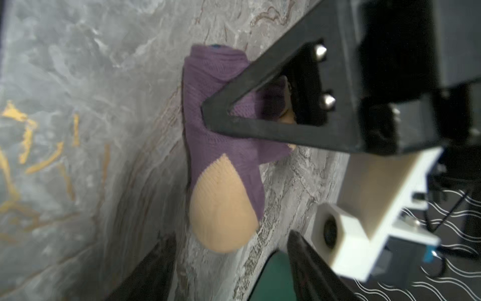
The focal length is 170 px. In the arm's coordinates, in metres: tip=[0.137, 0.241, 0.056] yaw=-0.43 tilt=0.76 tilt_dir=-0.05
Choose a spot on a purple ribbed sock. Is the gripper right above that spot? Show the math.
Purple ribbed sock: at (213, 65)
Where the gripper would land: (230, 242)
Error right in the picture ≈ 0.006 m (as if seen from straight overhead; perspective puts the point's pixel left of the landing spot)
Error up in the picture ≈ 0.091 m
Picture right, in the arm's axes = (cos(yaw), sin(yaw)) = (cos(-0.43), sin(-0.43)) = (0.909, -0.417)
Picture up, in the arm's axes = (-sin(yaw), cos(yaw)) = (0.417, 0.909)
Move = error right × picture right + error up × picture up = 0.006 × (0.909, -0.417) + 0.091 × (0.417, 0.909) = (0.043, 0.080) m
Target = tip + move = (0.137, 0.241) + (0.043, 0.080) = (0.180, 0.321) m
Length of the move = √(0.043² + 0.080²) = 0.091 m
Lined up (within 0.02 m)? 0.091 ≥ 0.02, so no
